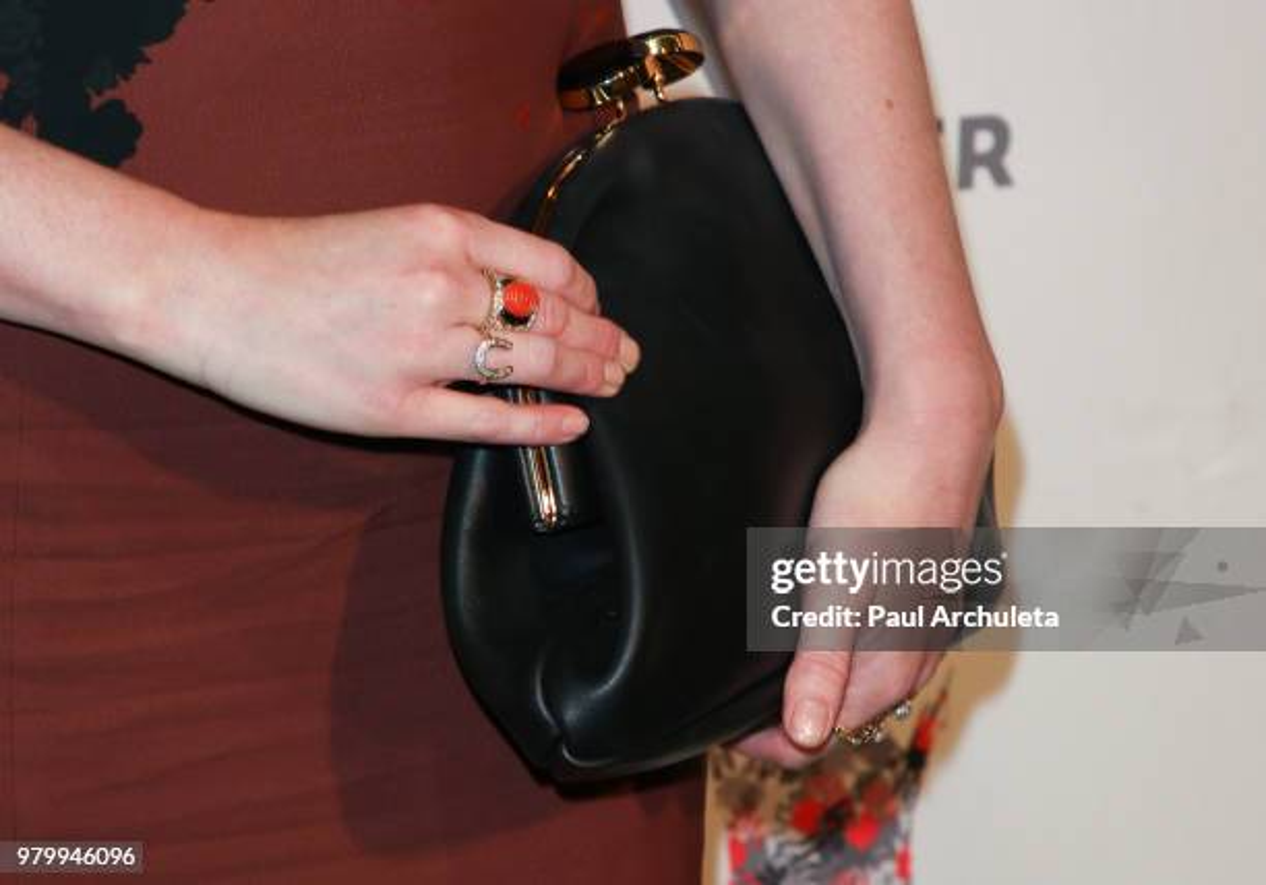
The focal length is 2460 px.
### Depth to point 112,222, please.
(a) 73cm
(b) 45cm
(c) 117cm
a

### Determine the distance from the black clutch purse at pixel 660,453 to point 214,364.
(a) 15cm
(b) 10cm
a

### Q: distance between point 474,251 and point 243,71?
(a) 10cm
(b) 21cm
a

